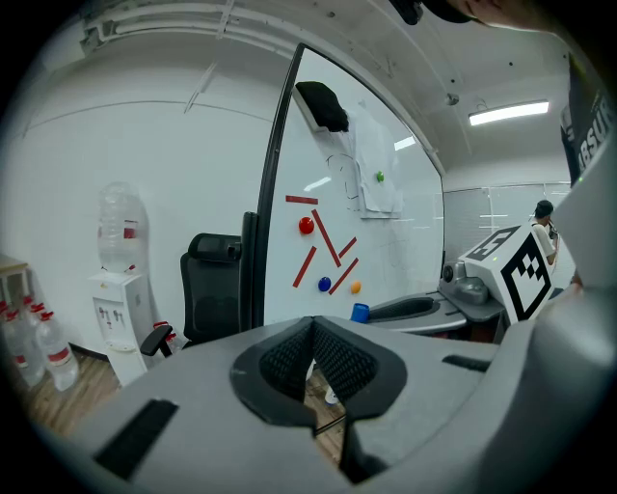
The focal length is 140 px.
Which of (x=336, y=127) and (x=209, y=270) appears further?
(x=336, y=127)

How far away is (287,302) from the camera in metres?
0.24

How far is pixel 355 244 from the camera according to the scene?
321 mm

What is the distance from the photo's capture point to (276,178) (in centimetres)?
22.3

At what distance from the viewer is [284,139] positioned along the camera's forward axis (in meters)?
0.22

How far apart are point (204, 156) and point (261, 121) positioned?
118mm

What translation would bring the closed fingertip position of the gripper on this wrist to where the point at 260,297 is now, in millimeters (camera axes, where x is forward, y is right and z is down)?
(108, -86, 29)

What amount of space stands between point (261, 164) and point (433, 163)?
1.11 meters

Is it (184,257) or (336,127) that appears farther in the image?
(336,127)

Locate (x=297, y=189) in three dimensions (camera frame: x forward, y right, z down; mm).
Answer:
(243, -21, -98)

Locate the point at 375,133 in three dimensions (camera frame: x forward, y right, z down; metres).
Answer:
(0.353, 0.199, -0.340)

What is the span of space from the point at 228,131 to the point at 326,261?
0.945ft

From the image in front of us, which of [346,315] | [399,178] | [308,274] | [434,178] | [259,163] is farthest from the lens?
[434,178]

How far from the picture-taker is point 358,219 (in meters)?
0.32

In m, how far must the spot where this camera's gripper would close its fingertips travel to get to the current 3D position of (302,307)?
0.16

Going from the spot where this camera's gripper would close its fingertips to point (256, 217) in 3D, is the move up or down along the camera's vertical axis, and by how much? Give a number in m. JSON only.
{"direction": "up", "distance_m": 0.095}

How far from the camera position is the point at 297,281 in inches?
9.93

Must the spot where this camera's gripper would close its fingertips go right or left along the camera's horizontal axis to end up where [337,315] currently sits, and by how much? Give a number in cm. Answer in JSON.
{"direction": "right", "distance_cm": 5.6}

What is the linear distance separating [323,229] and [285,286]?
126mm

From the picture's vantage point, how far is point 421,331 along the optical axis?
8.4 cm

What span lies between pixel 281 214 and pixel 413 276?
1.881ft

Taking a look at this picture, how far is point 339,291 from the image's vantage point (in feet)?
1.00

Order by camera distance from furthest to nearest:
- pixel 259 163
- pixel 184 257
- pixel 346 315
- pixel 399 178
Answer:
pixel 399 178
pixel 346 315
pixel 259 163
pixel 184 257

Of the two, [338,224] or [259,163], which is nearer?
[259,163]

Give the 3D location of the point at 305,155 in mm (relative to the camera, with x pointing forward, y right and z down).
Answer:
(247, -8, -169)

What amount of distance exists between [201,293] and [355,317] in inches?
7.97

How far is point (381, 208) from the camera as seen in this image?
0.36m
